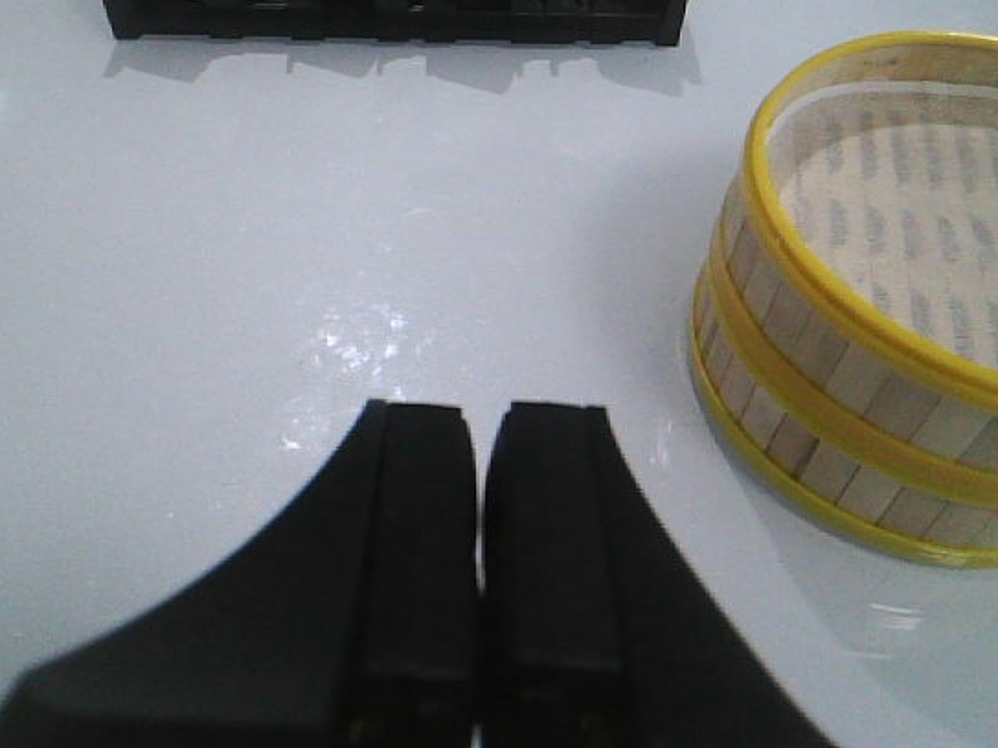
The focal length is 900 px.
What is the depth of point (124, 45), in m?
0.64
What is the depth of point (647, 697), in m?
0.07
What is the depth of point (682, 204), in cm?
54.6
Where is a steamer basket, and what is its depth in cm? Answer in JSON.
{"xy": [879, 326], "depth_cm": 32.0}
